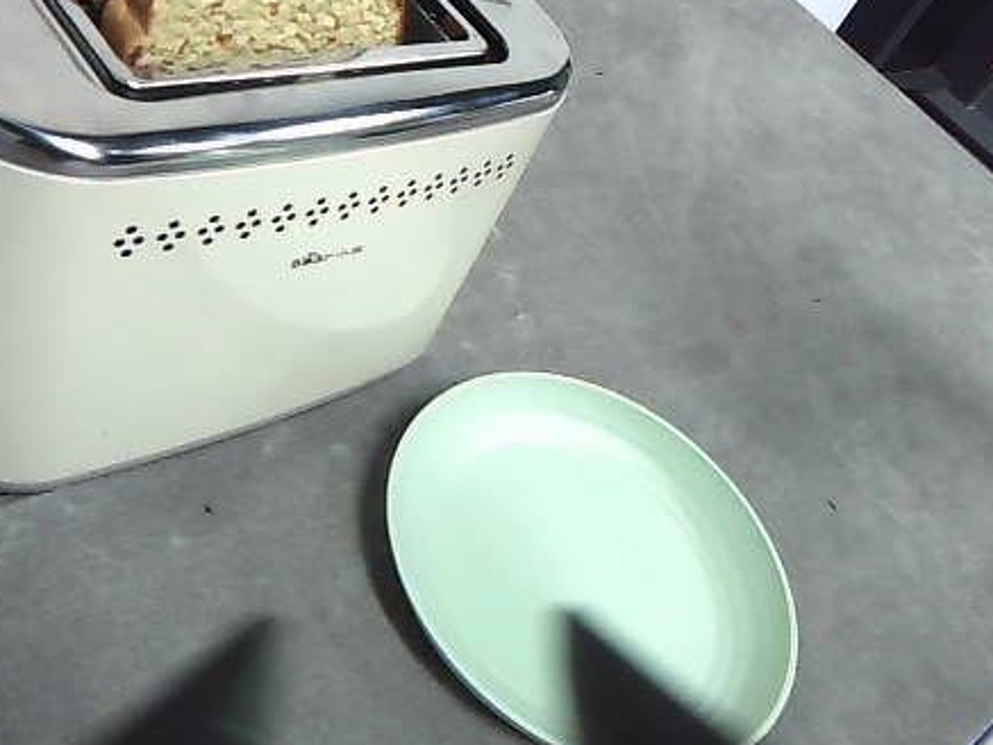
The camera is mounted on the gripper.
(1) What's the forward offset of the plate seen at <546, 496> from the fingertips along the tool axis?
a) 23.4 inches
b) 4.5 inches
c) 13.5 inches
d) 7.8 inches
Solution: c
(2) What's the forward offset of the toaster seen at <101, 264> from the fingertips along the tool axis?
a) 31.5 inches
b) 63.8 inches
c) 15.5 inches
d) 7.7 inches
Solution: d
(3) For alignment with the plate seen at <546, 496>, is a left correction of the hand required?
a) Yes
b) No
Solution: b
(4) Would the gripper have to move left or right to meet the toaster seen at <101, 264>?
a) left
b) right
Solution: a
